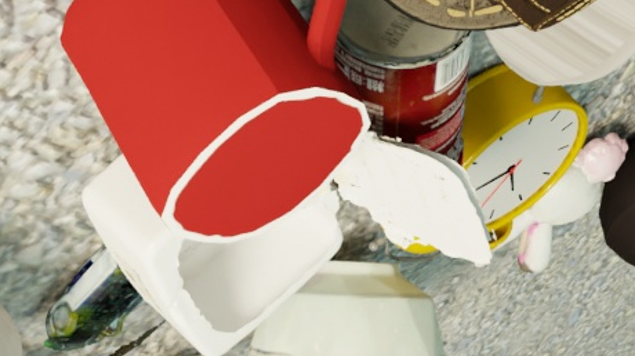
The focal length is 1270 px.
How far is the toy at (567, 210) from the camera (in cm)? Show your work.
Endpoints: (620, 136), (517, 259)
Physical span: about 10.9 cm
Apparent span = sqrt((620 - 517)^2 + (259 - 136)^2) = 160 px
Distance = focal length * physical span / apparent span = 1270 * 10.9 / 160 = 86.5 cm
